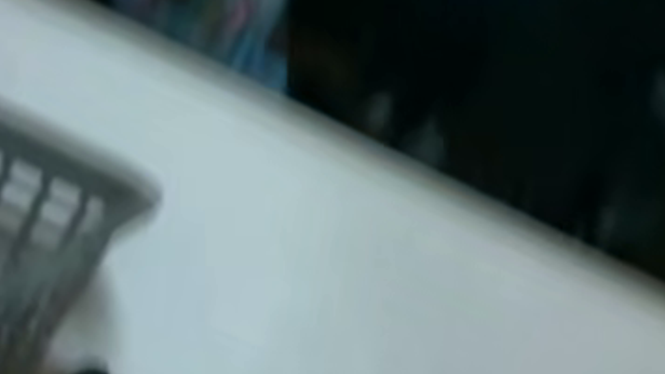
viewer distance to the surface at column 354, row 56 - 70.2 centimeters.
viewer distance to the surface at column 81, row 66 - 66.9 centimeters.
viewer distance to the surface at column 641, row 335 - 74.1 centimeters.
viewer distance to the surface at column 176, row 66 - 67.5 centimeters.
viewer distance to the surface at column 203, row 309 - 71.8 centimeters.
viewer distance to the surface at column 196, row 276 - 71.0 centimeters.
